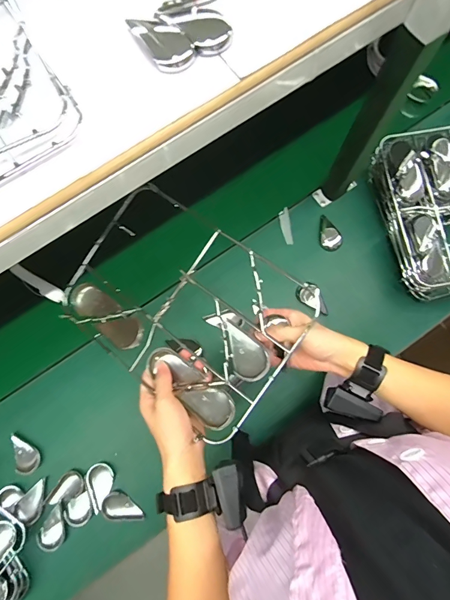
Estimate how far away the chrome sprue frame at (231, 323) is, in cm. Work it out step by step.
Edge pixels: (92, 244), (275, 380)
Real span ≈ 31.3 cm
Span in the image = √((275 - 92)² + (380 - 244)²) = 228 px
Focal length ≈ 360 px
Distance = focal length · real span / span in the image = 360 · 31.3 / 228 = 49.4 cm
